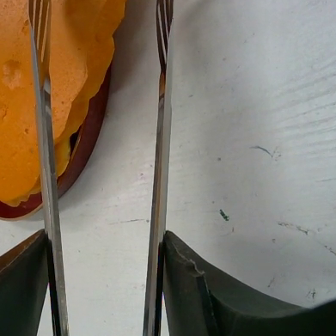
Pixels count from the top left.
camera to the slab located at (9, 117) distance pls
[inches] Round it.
9 in.
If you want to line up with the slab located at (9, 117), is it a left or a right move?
Left.
